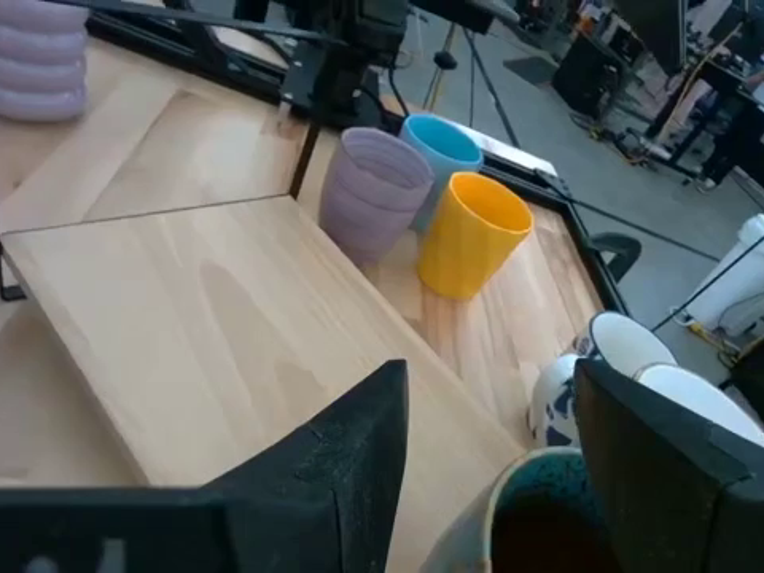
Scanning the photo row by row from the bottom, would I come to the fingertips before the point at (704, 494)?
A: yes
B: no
B
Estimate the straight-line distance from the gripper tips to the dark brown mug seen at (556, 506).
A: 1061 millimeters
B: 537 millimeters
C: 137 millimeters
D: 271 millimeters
C
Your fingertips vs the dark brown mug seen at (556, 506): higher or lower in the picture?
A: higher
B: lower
A
